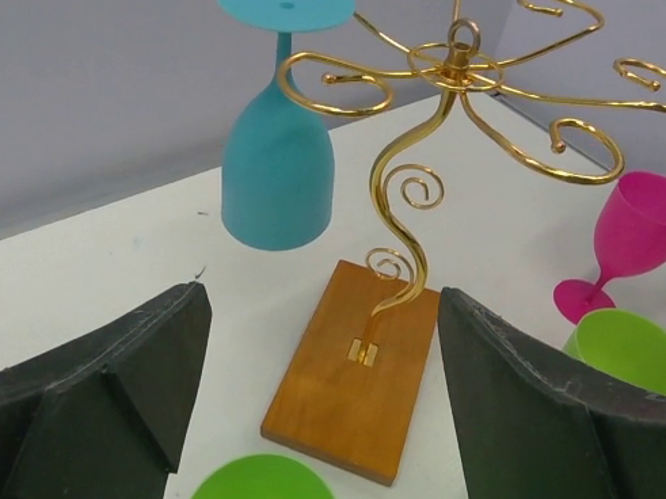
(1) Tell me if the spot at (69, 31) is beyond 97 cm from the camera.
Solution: No
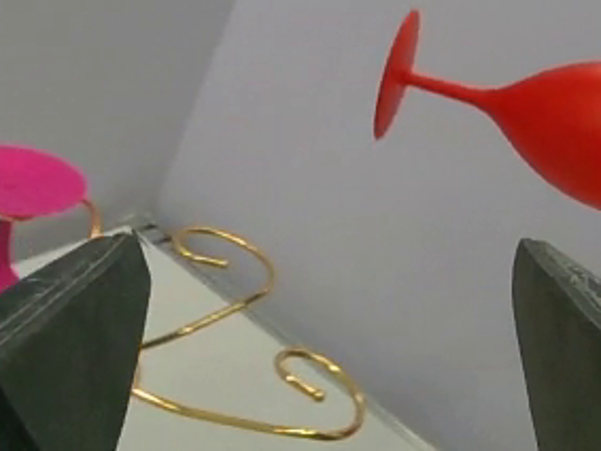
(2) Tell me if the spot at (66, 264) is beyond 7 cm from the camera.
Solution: Yes
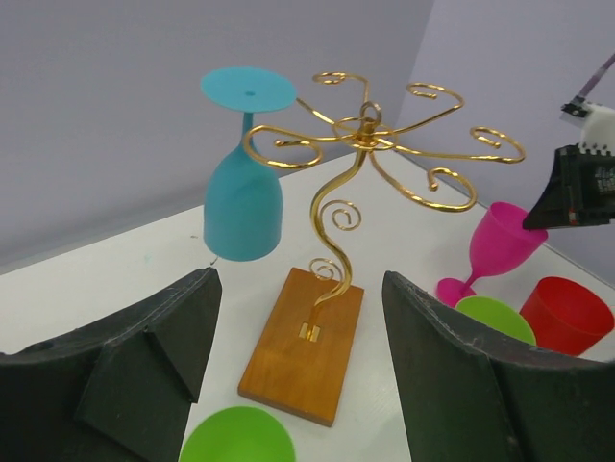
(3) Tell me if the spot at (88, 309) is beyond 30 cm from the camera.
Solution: Yes
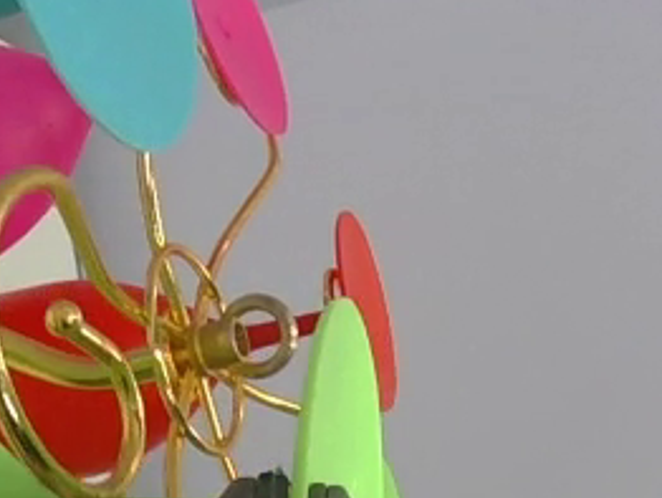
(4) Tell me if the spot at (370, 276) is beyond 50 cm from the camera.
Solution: No
